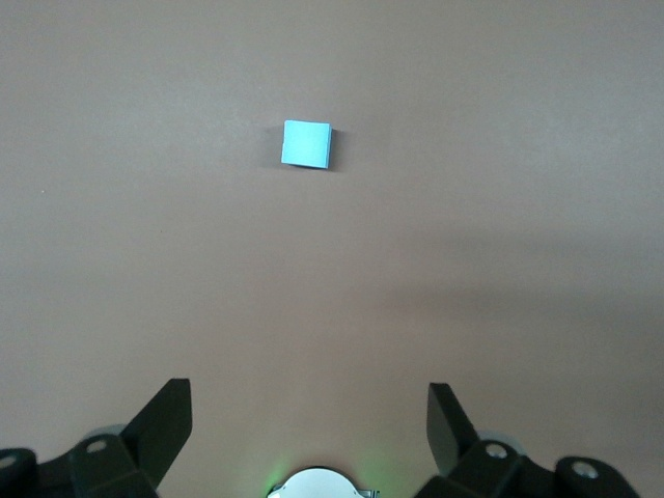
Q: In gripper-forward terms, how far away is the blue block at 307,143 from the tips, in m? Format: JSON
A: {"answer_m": 0.398}
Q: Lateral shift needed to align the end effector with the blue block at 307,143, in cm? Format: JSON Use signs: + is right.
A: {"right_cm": -2.8}
